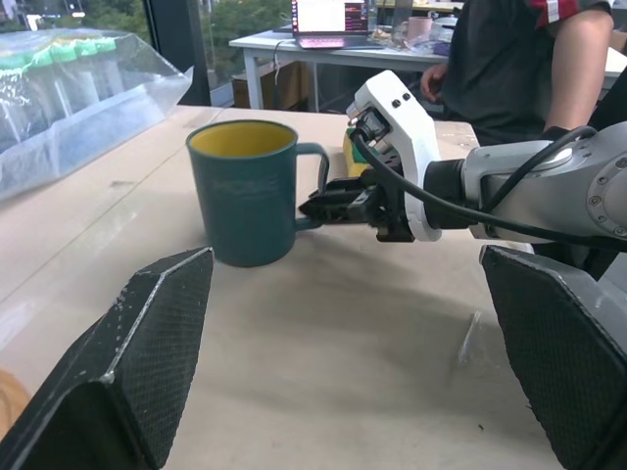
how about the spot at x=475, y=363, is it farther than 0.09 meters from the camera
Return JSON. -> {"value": true}
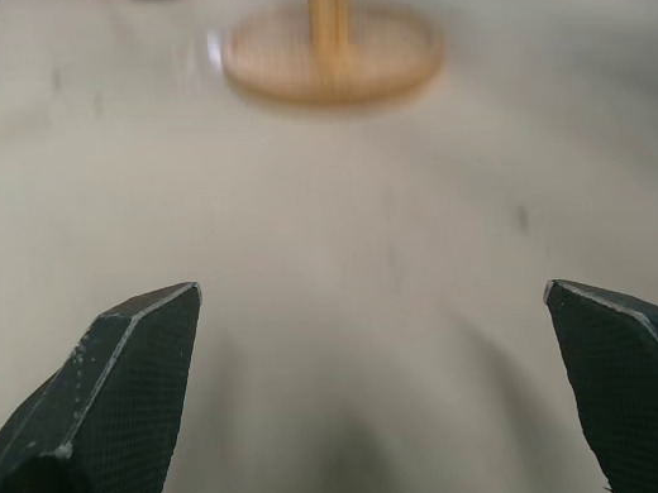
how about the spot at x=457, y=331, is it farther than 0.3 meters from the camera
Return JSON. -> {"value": false}
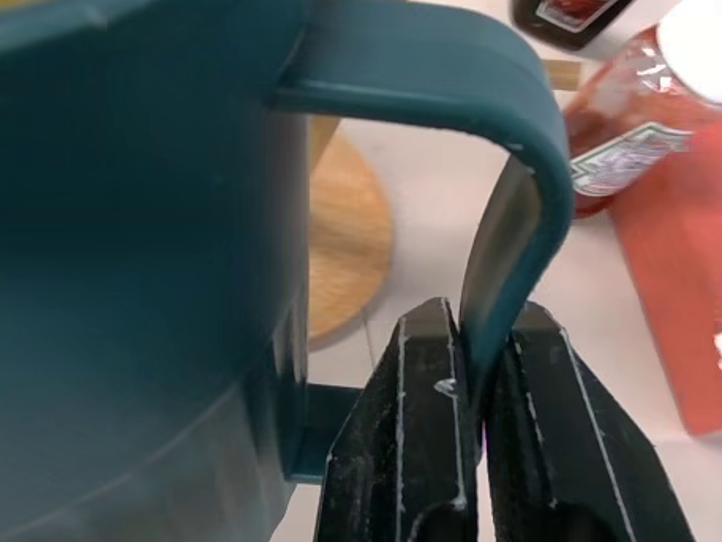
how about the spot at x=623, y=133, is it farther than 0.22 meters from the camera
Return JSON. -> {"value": true}
